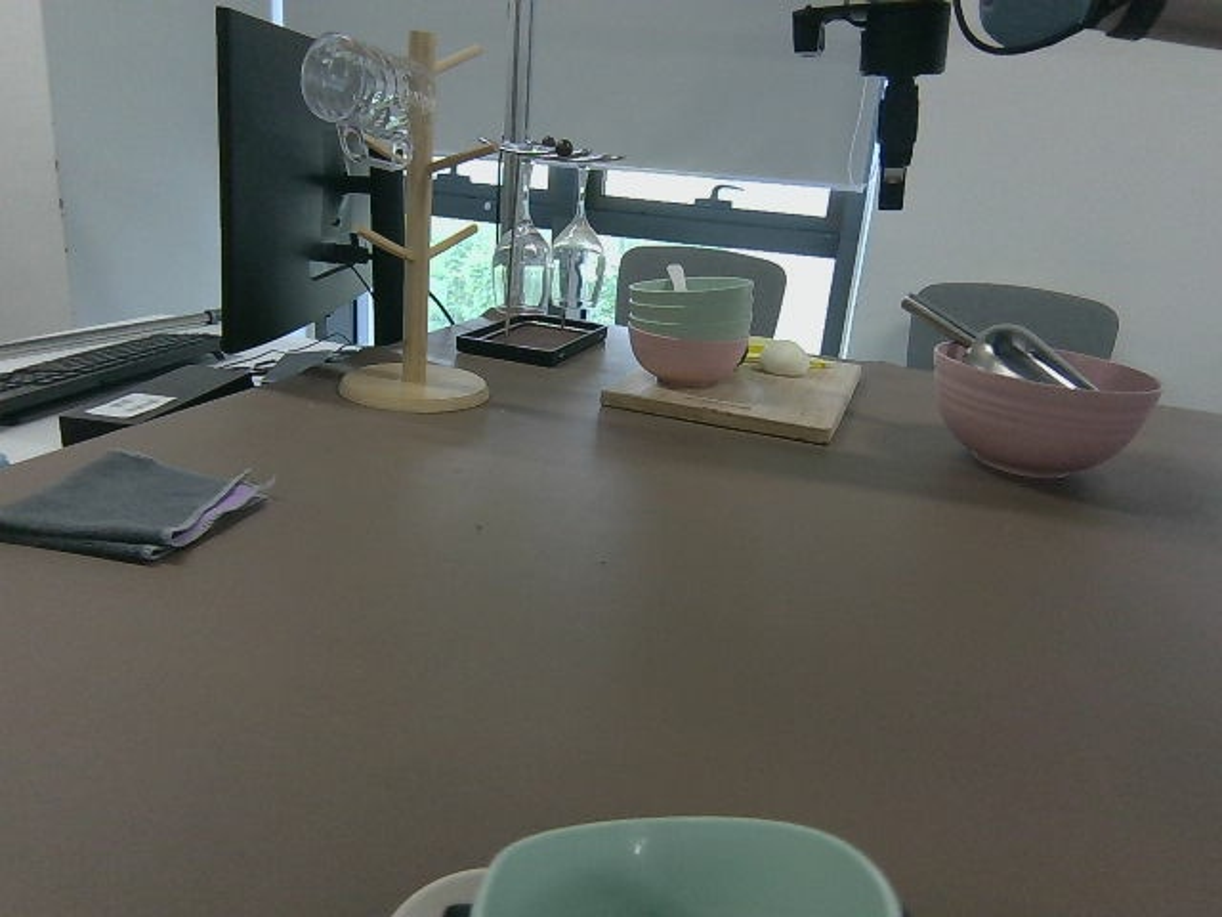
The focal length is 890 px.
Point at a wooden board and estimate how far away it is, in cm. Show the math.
Location: (757, 402)
Opposite edges: (619, 408), (846, 403)
Apparent size = √((846 − 619)² + (408 − 403)²) = 227 px
Physical size ≈ 24.5 cm
Distance from the camera = focal length × physical size / apparent size = 890 × 24.5 / 227 = 96.1 cm
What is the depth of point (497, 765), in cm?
37.5
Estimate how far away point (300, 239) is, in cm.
97.1
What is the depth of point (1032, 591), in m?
0.582
